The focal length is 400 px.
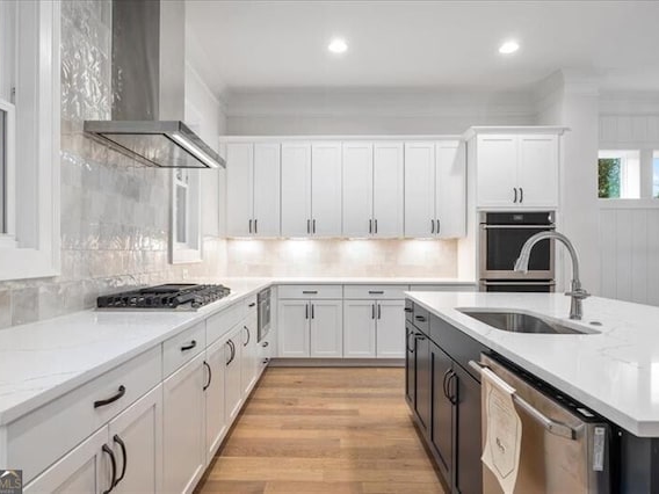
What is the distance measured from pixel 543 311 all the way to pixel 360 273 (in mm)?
3056

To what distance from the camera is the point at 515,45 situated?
12.5 ft

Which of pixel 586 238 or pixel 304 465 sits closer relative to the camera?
pixel 304 465

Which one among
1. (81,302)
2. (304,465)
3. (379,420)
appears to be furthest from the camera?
(379,420)

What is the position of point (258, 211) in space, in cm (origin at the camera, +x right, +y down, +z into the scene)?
(-84, -41, 468)

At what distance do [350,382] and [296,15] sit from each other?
3.33 m

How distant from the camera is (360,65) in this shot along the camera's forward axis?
4.19 metres

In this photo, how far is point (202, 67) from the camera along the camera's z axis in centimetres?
394

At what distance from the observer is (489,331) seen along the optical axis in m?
1.54

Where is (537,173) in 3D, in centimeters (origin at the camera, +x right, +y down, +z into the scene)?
(225, -80, 437)

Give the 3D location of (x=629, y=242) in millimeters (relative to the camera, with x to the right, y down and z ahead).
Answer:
(3700, -50, 5019)

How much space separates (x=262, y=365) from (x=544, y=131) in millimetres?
3851

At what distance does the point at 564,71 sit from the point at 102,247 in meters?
4.73

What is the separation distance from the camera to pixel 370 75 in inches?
175

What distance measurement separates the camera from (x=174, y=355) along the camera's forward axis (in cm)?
162

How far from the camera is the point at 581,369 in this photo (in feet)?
3.46

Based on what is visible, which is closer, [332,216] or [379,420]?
[379,420]

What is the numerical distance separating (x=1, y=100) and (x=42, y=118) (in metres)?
0.14

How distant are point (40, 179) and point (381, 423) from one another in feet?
8.47

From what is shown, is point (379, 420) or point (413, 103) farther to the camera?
point (413, 103)

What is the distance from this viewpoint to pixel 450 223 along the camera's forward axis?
465 cm

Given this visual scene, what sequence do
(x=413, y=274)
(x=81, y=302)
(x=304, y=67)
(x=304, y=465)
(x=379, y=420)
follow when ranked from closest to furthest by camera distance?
(x=81, y=302) → (x=304, y=465) → (x=379, y=420) → (x=304, y=67) → (x=413, y=274)

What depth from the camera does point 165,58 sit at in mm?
2402
